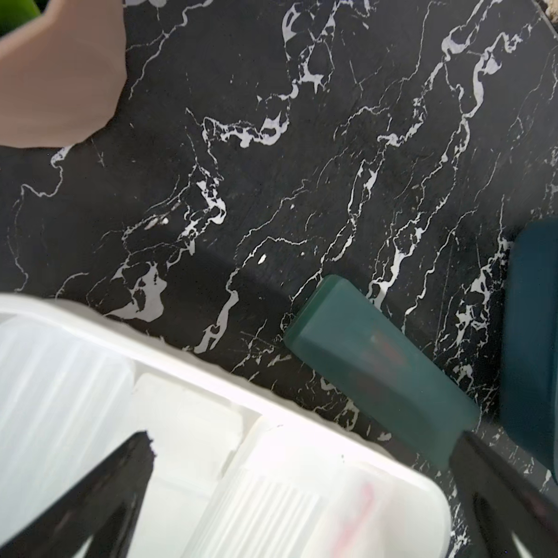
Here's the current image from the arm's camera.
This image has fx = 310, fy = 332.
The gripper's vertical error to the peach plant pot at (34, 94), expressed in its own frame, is 0.091 m up.
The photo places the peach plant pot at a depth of 0.119 m.
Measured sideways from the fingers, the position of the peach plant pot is 0.104 m left.
